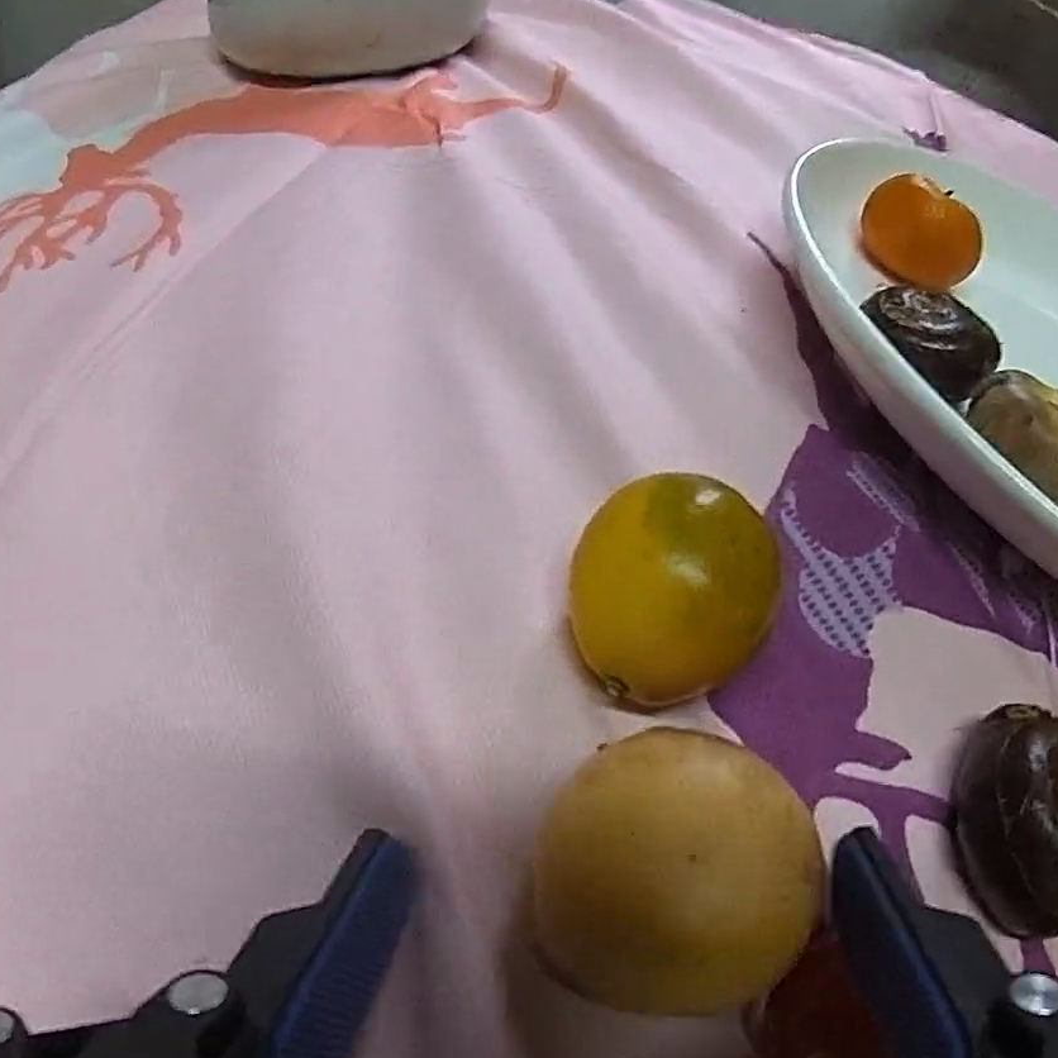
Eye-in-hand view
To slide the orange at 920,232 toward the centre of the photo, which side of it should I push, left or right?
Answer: right
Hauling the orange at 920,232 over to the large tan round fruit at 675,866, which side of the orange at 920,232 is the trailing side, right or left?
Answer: right
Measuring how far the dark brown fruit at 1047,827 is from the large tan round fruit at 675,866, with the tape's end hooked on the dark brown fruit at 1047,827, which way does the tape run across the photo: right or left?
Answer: left
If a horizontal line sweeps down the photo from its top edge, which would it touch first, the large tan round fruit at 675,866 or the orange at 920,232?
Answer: the orange
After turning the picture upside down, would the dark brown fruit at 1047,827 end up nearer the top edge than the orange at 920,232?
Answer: yes
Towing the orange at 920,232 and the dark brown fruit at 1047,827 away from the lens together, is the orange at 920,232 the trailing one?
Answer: no
